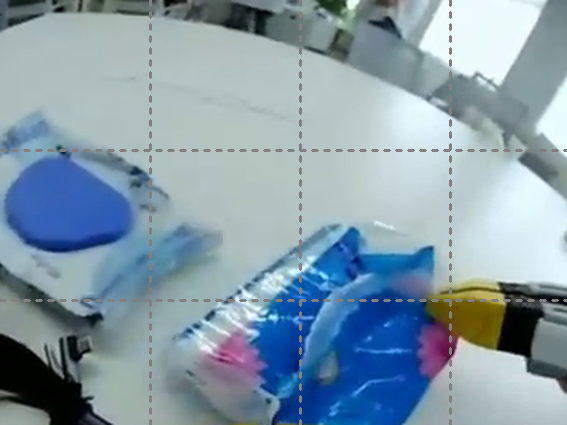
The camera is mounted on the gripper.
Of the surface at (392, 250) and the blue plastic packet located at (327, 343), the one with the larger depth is the surface at (392, 250).
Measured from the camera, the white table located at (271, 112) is 43.8cm away.
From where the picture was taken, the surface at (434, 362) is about 16.1cm away.
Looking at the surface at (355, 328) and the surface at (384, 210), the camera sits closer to the surface at (355, 328).
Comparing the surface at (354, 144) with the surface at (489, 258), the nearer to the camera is the surface at (489, 258).
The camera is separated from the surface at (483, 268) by 34.4cm.
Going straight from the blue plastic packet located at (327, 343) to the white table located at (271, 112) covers 35.7cm.
